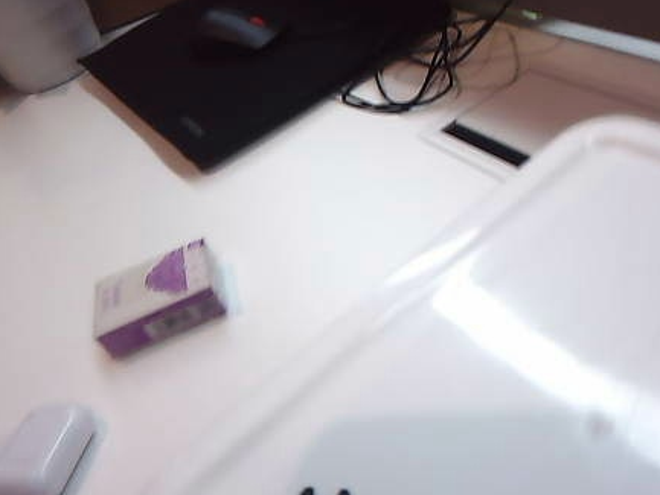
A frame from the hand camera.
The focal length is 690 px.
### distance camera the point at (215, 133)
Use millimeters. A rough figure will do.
That's 584 millimetres.

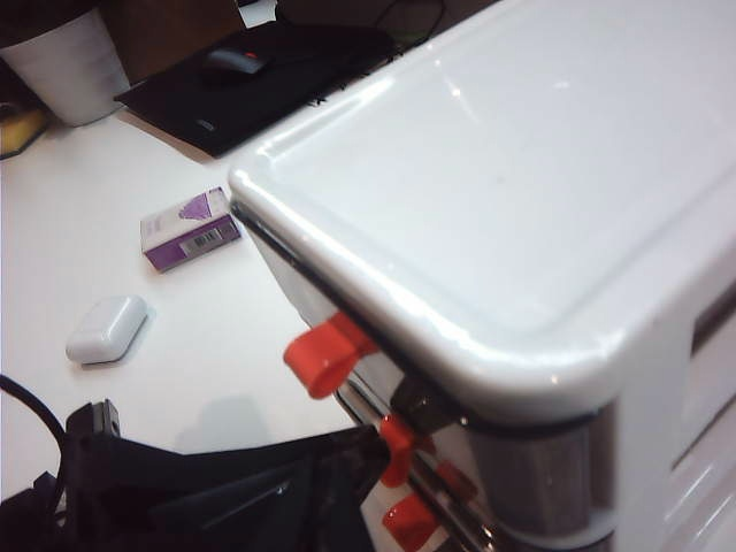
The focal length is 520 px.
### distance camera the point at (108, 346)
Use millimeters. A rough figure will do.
That's 355 millimetres.

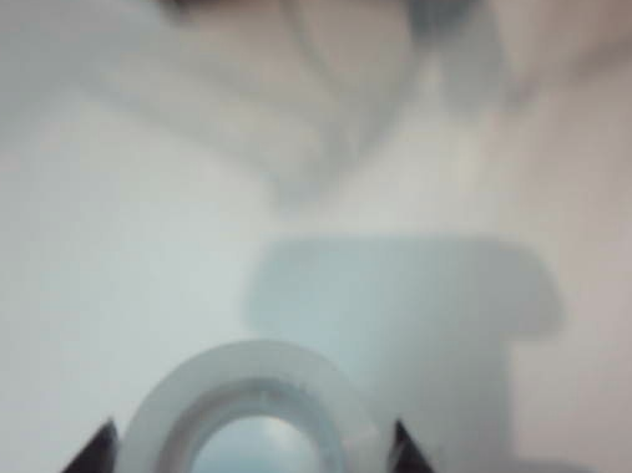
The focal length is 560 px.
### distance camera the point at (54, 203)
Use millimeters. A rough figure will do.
That's 188 millimetres.

